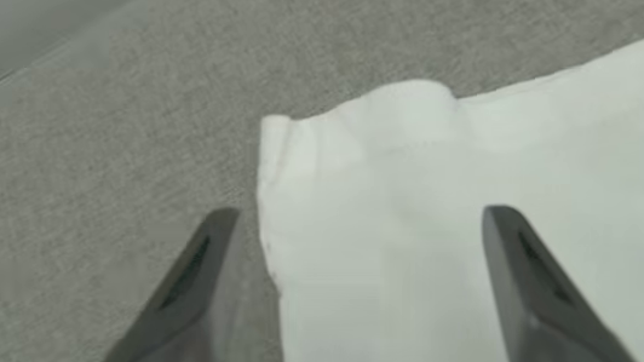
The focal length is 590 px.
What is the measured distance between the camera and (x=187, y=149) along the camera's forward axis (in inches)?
6.89

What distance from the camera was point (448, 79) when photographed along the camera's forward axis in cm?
16.2

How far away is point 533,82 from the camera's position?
0.155m

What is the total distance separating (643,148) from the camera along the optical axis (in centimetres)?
13.9

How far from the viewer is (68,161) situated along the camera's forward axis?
0.185 metres

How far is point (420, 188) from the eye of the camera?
0.476 feet

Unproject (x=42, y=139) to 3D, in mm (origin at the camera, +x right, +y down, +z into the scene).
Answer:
(-86, -13, 192)

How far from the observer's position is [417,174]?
0.147 meters

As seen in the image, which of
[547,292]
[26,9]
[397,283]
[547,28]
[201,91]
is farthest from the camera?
[26,9]

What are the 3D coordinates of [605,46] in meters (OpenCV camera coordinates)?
(0.077, -0.037, 0.154)

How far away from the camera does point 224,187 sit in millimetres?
166

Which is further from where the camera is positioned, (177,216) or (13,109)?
(13,109)

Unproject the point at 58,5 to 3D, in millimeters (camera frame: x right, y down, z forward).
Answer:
(-223, -149, 522)

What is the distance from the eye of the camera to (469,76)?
16.1cm

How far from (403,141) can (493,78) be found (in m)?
0.031

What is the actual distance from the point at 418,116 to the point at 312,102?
0.103 feet

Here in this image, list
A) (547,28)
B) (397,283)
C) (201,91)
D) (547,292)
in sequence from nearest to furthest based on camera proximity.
(547,292), (397,283), (547,28), (201,91)

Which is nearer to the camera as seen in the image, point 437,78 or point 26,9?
point 437,78

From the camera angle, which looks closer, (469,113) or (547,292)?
(547,292)

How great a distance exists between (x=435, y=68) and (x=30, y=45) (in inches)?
18.99

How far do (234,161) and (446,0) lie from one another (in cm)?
7.8

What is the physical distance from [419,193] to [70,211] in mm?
101
